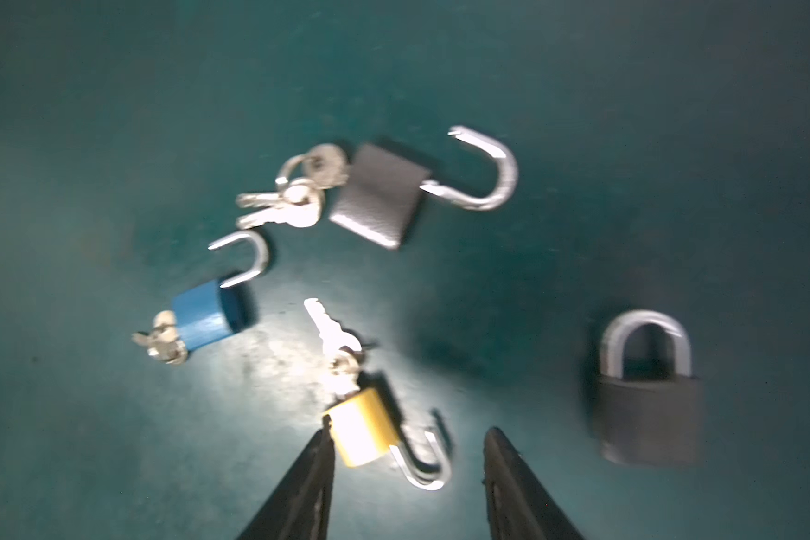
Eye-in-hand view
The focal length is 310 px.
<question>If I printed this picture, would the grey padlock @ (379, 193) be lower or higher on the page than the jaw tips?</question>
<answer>The grey padlock @ (379, 193) is higher in the picture.</answer>
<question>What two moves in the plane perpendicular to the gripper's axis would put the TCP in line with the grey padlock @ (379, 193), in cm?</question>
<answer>In gripper coordinates, pointing the fingers straight at the grey padlock @ (379, 193) calls for a shift of 0.9 cm left and 5.8 cm up.</answer>
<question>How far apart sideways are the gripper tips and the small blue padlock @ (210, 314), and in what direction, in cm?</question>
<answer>Approximately 8.4 cm left.</answer>
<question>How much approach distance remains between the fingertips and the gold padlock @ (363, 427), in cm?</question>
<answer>Approx. 2.4 cm.</answer>
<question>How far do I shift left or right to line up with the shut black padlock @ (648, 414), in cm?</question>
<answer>Something like 8.4 cm right.</answer>
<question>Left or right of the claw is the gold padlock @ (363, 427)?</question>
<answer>Left!</answer>
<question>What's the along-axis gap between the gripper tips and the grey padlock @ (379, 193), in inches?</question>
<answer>About 2.2 in along the axis.</answer>
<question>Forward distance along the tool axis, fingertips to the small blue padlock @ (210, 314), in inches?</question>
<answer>It's 2.0 in.</answer>
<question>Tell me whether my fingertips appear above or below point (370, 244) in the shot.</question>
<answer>The fingertips appear below point (370, 244) in the shot.</answer>
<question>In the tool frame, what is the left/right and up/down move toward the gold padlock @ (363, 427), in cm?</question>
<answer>Move the gripper 1.7 cm left and 2.3 cm down.</answer>
